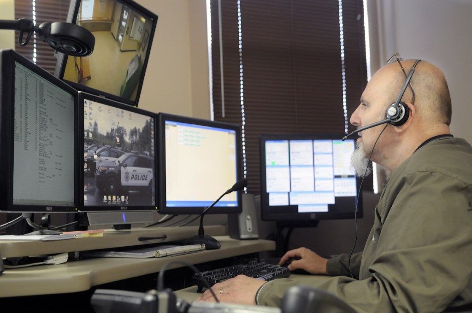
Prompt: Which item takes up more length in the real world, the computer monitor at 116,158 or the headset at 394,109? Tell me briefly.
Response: Larger one: the computer monitor.

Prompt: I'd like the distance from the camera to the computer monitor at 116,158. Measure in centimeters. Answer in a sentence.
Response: It's about 227 centimetres away.

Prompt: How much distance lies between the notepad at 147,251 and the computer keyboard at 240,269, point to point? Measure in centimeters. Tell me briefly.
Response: 28 centimetres or so.

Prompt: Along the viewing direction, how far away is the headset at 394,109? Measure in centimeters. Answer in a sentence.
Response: Its depth is about 201 centimetres.

